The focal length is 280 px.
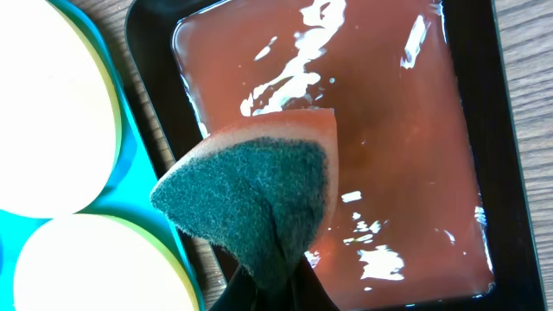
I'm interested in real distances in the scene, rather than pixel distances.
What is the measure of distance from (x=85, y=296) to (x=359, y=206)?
0.26 metres

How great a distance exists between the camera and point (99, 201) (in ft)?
0.80

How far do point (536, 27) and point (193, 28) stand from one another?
20.6cm

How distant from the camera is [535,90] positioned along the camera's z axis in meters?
0.17

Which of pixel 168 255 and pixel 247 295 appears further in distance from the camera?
pixel 168 255

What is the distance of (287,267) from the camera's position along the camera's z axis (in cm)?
7.1

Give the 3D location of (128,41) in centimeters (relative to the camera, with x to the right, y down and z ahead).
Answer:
(-8.6, -6.6, 16.3)

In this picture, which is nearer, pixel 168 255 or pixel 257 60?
pixel 257 60

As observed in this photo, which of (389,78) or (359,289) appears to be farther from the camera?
(359,289)

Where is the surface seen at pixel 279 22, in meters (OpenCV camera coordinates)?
(0.003, -0.085, 0.179)

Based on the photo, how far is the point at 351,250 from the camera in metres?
0.21

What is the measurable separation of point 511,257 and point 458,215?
37 millimetres

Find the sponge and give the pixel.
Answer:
(258, 199)

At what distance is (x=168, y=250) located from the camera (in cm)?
22.5

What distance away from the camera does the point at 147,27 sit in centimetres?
17.2

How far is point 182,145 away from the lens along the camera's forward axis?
0.612 feet

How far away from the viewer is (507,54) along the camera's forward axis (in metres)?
0.16

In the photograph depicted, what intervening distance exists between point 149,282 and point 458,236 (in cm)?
24.6
